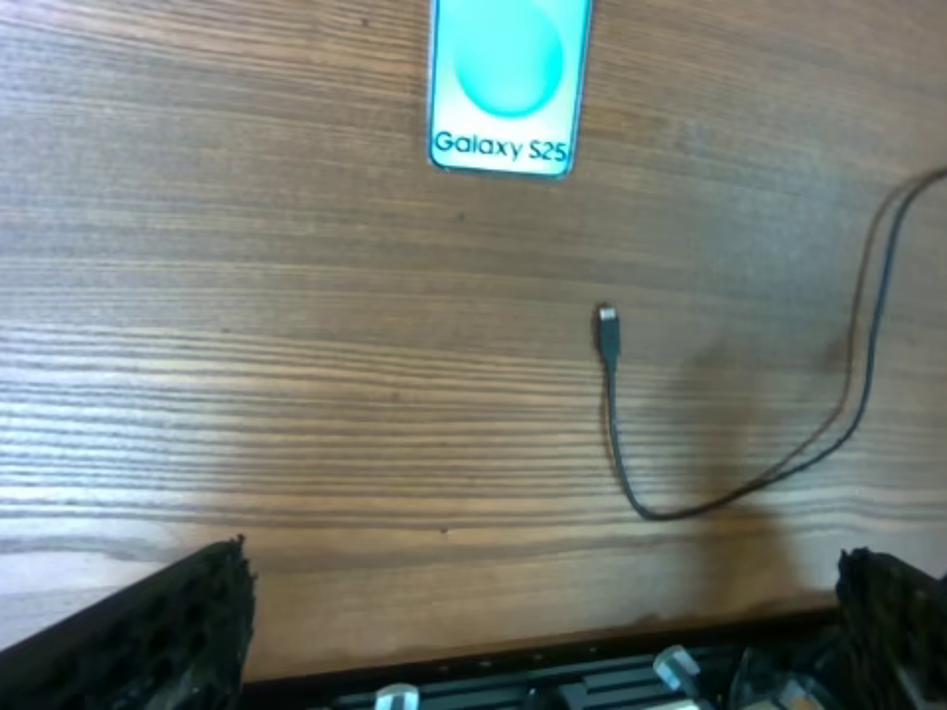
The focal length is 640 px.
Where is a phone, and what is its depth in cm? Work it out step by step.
Position in the image: (508, 42)
Opposite edges: (431, 83), (581, 89)
Size in pixels = √((581 − 431)² + (89 − 83)²) = 150 px
Physical size ≈ 6.9 cm
Distance = focal length × physical size / size in pixels = 640 × 6.9 / 150 = 29.4 cm
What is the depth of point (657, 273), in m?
0.360
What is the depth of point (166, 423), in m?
0.313
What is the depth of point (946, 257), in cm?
41.9
